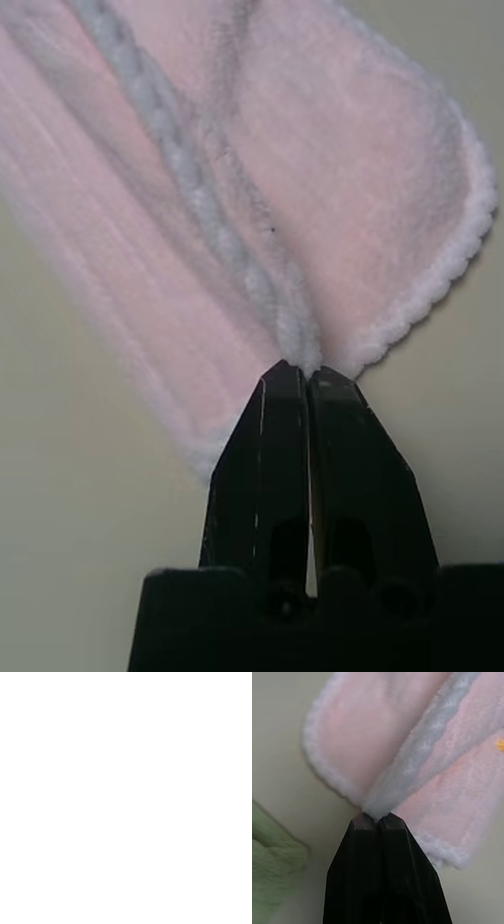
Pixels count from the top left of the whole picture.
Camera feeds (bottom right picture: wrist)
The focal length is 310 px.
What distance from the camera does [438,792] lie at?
15.8 centimetres

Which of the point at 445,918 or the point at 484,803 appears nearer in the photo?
the point at 445,918

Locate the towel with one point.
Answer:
(445, 739)

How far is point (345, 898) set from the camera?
7.5 centimetres

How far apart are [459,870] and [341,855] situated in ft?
0.34

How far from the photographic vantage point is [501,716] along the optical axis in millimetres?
166

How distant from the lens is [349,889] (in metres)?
0.08

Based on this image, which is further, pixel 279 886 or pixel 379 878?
pixel 279 886

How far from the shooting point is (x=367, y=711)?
197 mm

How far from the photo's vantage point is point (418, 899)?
73 mm

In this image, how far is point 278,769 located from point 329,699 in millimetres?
58

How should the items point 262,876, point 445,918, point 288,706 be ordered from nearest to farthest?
point 445,918
point 262,876
point 288,706

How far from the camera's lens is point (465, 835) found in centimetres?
16.7

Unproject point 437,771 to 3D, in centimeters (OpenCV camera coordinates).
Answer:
(2.9, -1.3, 15.4)

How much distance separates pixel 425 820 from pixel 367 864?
7.8 centimetres

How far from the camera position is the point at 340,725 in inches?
7.72

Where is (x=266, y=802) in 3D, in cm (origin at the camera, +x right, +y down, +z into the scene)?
(-7.2, 0.3, 18.9)

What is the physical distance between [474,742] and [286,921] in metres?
0.14
